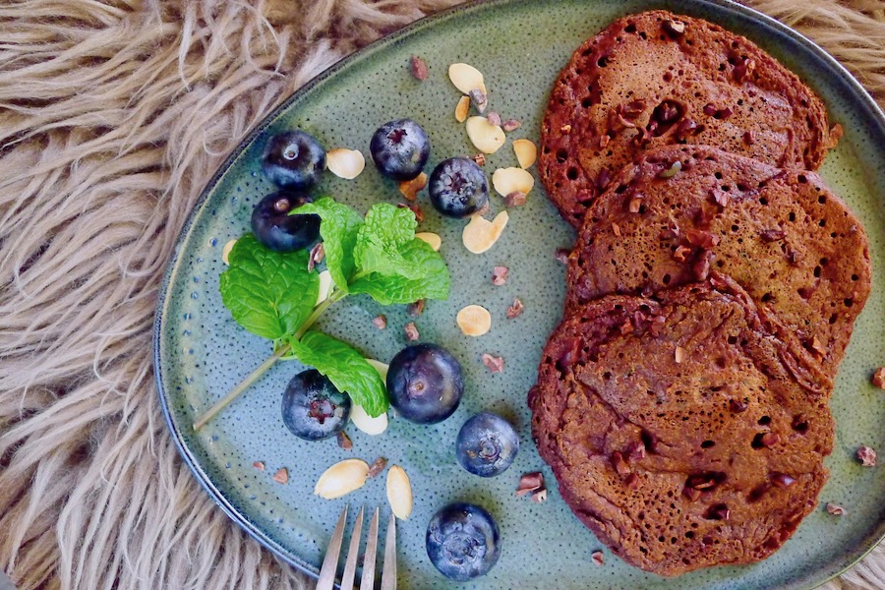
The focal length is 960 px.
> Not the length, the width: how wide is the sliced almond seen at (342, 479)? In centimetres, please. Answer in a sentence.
The breadth of the sliced almond seen at (342, 479) is about 0.8 cm.
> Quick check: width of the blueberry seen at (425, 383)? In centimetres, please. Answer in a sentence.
The real width of the blueberry seen at (425, 383) is roughly 1.8 cm.
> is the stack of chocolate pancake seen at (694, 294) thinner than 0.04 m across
No
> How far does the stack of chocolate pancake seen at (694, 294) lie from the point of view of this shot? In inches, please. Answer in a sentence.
The distance from the camera to the stack of chocolate pancake seen at (694, 294) is 8.2 in.
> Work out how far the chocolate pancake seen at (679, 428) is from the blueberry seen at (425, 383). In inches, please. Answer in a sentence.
Measured in 3D, the distance from the chocolate pancake seen at (679, 428) to the blueberry seen at (425, 383) is 2.3 in.
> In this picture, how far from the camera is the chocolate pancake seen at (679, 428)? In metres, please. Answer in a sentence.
The chocolate pancake seen at (679, 428) appears at a camera distance of 0.214 m.
